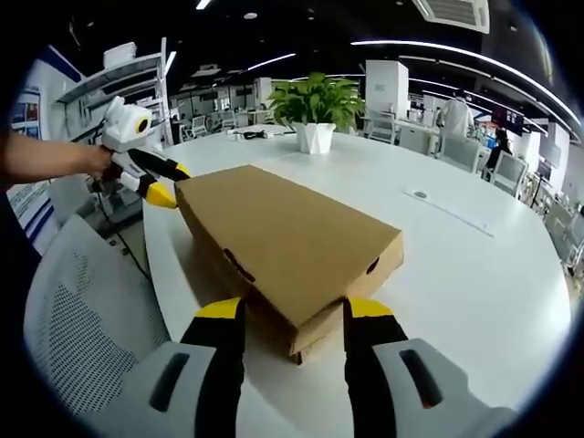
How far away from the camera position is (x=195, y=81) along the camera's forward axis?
4922mm

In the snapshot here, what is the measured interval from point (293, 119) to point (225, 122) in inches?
210.87

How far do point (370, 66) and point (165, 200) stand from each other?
241.47 inches

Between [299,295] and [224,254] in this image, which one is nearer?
[299,295]

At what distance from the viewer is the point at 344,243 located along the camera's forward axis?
142 mm

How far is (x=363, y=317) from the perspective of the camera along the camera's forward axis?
8.3 cm

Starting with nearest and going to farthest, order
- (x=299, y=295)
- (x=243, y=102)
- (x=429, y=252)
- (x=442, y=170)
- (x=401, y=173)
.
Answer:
(x=299, y=295) → (x=429, y=252) → (x=401, y=173) → (x=442, y=170) → (x=243, y=102)

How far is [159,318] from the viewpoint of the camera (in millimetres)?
191

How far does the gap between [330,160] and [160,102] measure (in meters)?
2.05

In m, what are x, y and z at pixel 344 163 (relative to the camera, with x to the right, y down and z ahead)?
(0.179, -0.184, 0.640)

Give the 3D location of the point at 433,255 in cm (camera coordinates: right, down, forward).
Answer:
(24.4, 6.7, 26.4)

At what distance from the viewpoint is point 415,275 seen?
0.24m

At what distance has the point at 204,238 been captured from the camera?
16.9 centimetres

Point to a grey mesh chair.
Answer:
[73,320]

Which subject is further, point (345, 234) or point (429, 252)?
point (429, 252)

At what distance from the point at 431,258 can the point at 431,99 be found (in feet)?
22.93

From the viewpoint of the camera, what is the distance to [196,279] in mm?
247

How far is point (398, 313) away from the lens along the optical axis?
19.1cm
